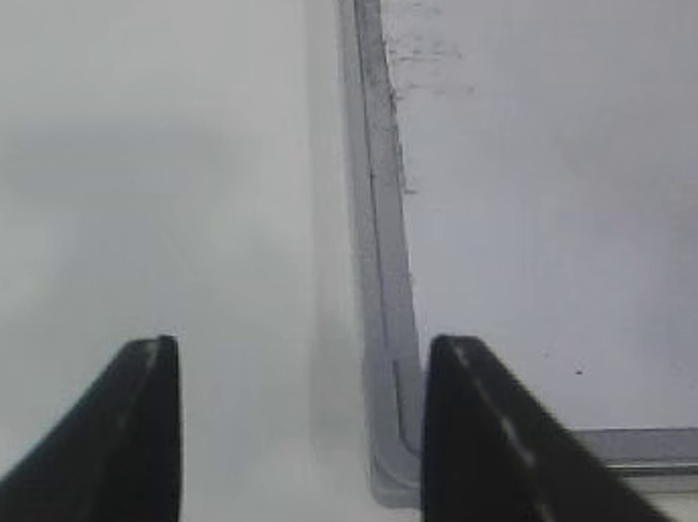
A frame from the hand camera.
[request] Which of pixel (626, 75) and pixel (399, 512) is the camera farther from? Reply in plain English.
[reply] It's pixel (626, 75).
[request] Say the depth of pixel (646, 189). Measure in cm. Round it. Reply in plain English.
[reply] About 39 cm.
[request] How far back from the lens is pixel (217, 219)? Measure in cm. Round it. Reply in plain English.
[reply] The camera is 39 cm from pixel (217, 219).
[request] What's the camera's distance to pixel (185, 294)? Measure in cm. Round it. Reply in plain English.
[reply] It's 37 cm away.
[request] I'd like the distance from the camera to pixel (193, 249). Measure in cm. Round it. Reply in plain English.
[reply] It's roughly 38 cm from the lens.
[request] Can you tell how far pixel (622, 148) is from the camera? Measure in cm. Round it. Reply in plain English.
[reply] Its depth is about 40 cm.
